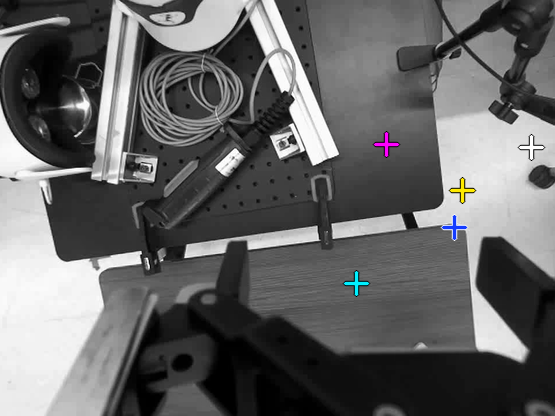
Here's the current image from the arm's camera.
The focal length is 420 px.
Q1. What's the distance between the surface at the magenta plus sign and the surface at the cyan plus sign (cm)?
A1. 24.6 cm.

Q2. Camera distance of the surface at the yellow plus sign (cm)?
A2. 134.1 cm.

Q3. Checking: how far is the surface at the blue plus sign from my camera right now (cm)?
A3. 68.8 cm.

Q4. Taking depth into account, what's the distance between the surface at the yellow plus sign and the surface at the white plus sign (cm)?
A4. 24.4 cm.

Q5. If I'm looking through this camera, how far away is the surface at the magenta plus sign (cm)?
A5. 61.8 cm.

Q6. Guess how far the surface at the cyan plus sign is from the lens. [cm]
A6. 71.8 cm.

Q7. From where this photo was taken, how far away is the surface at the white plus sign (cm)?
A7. 129.7 cm.

